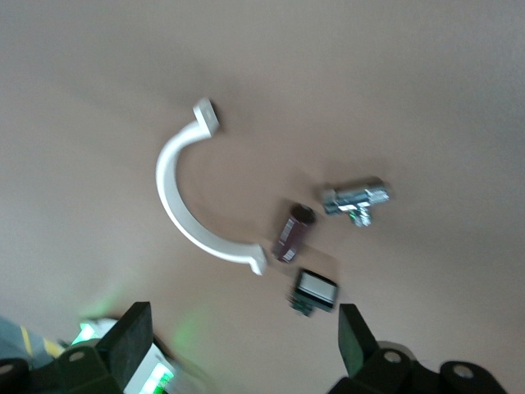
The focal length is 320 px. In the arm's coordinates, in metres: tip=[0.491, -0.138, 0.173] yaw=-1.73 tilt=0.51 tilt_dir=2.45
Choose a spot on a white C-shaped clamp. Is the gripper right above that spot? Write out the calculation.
White C-shaped clamp: pixel (175, 207)
Spot straight below the gripper: (303, 173)
Offset right in the picture ≈ -0.144 m
Offset up in the picture ≈ -0.053 m
Picture right, in the arm's axes = (cos(yaw), sin(yaw)) = (cos(-1.73), sin(-1.73)) = (-0.159, -0.987)
Picture up, in the arm's axes = (-sin(yaw), cos(yaw)) = (0.987, -0.159)
Move = offset right × picture right + offset up × picture up = -0.144 × (-0.159, -0.987) + (-0.053) × (0.987, -0.159) = (-0.029, 0.151) m
Target = tip + move = (0.491, -0.138) + (-0.029, 0.151) = (0.462, 0.013) m
Length of the move = √((-0.029)² + 0.151²) = 0.154 m
Lined up (within 0.02 m)? 0.154 ≥ 0.02, so no
